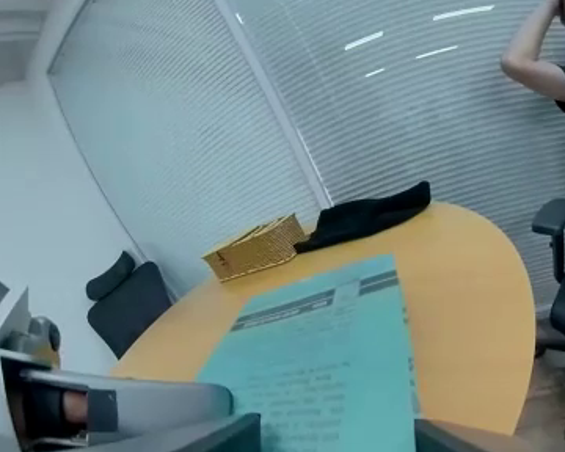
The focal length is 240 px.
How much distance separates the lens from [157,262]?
1.280 metres

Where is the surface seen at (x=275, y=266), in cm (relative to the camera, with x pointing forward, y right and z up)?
(57.6, -1.9, -9.5)

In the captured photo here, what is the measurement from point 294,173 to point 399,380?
0.816 metres

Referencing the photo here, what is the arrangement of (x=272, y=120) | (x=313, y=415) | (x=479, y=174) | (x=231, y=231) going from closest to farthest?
(x=313, y=415) → (x=479, y=174) → (x=272, y=120) → (x=231, y=231)

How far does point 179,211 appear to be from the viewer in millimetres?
1093

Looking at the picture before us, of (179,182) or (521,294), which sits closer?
(521,294)

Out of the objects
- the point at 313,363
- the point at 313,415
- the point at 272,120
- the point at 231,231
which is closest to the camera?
the point at 313,415

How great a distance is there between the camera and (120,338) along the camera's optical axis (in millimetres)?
1083

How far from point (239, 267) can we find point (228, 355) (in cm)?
49.6

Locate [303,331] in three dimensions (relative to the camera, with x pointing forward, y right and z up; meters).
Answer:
(0.137, 0.011, -0.065)

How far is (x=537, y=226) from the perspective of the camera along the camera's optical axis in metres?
0.366

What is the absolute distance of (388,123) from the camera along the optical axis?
0.688 m

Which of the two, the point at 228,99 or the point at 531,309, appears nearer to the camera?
the point at 531,309

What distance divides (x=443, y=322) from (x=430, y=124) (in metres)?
0.690

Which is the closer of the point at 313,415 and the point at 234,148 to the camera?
the point at 313,415

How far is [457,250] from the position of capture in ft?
0.831

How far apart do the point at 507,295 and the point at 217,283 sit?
0.733 meters

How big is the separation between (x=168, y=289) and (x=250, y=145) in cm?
93.2

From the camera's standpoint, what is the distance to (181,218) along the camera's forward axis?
110.6 cm

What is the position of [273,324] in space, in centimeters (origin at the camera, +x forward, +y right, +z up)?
(16.0, -0.8, -6.8)

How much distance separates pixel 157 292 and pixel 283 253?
95.1cm

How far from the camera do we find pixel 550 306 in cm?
55.7

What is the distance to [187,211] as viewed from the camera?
107.7 centimetres
